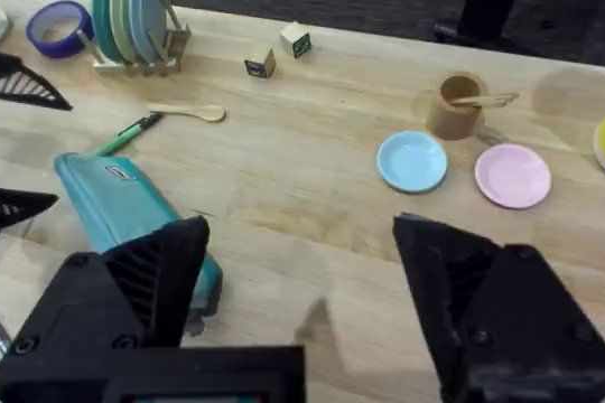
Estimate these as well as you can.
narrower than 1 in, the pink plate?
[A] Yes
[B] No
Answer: B
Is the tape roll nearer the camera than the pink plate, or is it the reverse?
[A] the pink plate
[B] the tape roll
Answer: A
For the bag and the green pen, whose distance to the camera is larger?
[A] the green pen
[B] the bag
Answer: A
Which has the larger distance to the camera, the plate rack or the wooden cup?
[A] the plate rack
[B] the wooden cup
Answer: A
